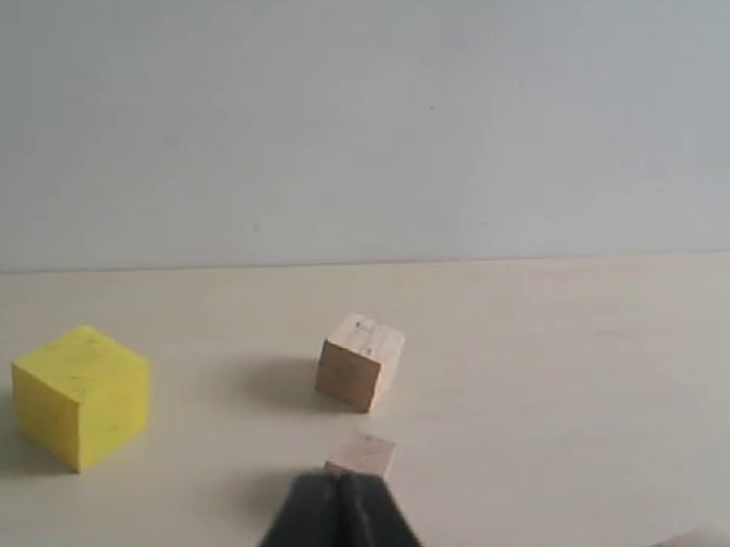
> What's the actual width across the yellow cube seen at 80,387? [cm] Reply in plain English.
Close to 9.1 cm.
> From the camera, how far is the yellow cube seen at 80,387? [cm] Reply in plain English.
Its depth is about 48.3 cm.
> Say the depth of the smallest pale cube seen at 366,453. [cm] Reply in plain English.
Somewhere near 50.4 cm.
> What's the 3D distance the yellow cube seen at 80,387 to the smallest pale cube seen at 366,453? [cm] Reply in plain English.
Just about 18.4 cm.
